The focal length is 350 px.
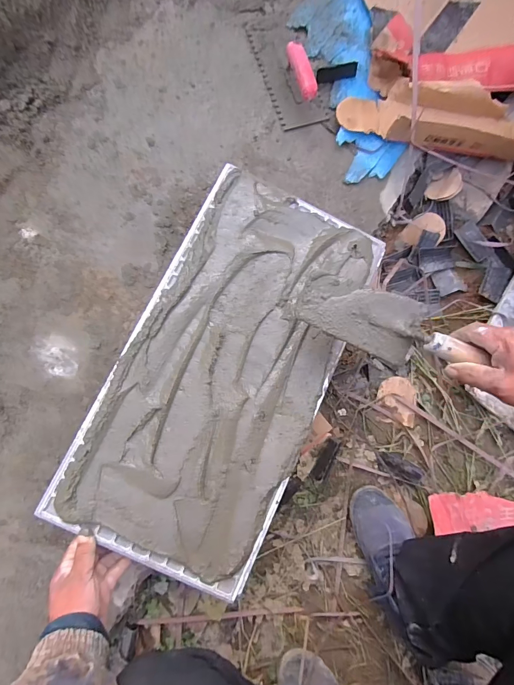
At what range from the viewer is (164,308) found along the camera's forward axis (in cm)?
52.9

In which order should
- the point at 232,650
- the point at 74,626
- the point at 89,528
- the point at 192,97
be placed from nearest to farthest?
the point at 74,626
the point at 89,528
the point at 232,650
the point at 192,97

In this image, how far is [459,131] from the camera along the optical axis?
715 mm

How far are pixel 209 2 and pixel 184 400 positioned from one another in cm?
88.1

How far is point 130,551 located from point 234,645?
335mm

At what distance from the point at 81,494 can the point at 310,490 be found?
0.41 m

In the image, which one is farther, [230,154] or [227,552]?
[230,154]

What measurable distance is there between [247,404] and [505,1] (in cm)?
105.1

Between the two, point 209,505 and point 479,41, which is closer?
point 209,505

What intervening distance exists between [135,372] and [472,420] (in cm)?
64.5

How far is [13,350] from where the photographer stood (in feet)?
2.10

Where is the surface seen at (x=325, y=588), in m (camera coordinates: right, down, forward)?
(0.126, 0.456, 0.652)

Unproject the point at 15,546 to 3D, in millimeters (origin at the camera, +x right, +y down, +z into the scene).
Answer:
(-406, 342, 593)

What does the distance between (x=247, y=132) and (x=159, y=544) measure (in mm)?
778

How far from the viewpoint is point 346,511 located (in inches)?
27.15

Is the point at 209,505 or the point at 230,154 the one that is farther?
the point at 230,154

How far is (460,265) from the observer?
78.6 cm

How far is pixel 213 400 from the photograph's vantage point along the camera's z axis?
1.703 feet

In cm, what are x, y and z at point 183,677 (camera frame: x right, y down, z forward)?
(-8.0, 36.4, 38.2)

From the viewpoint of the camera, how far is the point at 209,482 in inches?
19.73

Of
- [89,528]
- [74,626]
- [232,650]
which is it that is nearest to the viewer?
[74,626]

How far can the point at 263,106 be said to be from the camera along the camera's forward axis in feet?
2.48

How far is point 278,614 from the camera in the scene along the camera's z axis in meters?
0.65
